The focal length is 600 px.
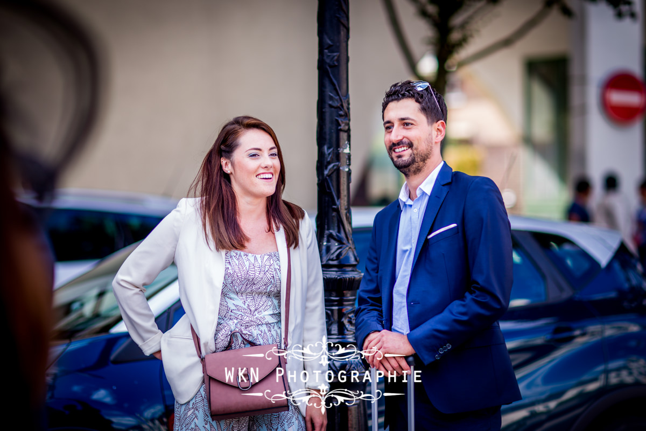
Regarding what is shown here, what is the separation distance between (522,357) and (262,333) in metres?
1.76

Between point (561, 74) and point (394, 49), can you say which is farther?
point (561, 74)

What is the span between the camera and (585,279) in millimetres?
3707

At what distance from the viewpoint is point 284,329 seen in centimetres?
227

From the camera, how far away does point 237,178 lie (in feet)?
7.85

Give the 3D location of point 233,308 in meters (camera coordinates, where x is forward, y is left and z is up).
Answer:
(2.23, 0.33, -0.35)

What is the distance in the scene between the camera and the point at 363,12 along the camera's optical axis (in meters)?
10.0

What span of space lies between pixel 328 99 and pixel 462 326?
129 centimetres

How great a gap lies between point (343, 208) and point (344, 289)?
14.8 inches

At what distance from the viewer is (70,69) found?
2.30 ft

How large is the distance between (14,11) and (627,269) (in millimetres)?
3907

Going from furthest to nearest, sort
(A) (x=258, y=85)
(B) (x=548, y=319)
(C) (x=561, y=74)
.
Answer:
1. (C) (x=561, y=74)
2. (A) (x=258, y=85)
3. (B) (x=548, y=319)

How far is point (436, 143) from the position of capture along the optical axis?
7.35 feet

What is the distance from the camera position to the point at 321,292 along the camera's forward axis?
2469mm

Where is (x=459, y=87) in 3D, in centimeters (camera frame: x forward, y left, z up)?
(2191, -500, 468)

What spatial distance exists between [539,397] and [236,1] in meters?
8.56

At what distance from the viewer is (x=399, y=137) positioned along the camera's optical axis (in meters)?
2.17

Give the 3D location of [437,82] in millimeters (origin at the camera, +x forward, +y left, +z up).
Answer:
(5676, -1085, 1259)

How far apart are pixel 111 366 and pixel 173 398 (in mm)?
345

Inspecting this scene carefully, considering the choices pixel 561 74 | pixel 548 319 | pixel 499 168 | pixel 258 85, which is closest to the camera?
pixel 548 319

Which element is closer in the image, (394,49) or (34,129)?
(34,129)

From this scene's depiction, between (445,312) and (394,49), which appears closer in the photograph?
(445,312)

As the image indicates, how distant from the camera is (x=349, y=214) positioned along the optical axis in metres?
2.82
